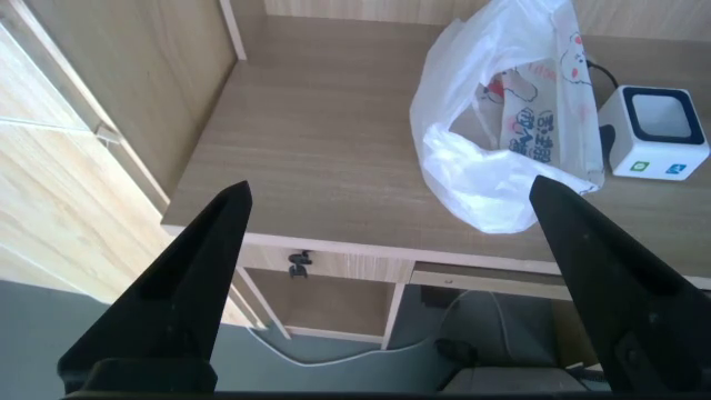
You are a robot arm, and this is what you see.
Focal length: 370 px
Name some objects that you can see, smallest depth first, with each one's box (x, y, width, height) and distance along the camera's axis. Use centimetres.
white cube device: [598, 86, 112, 94]; 45.7 cm
white plastic bag: [410, 0, 194, 233]; 55.0 cm

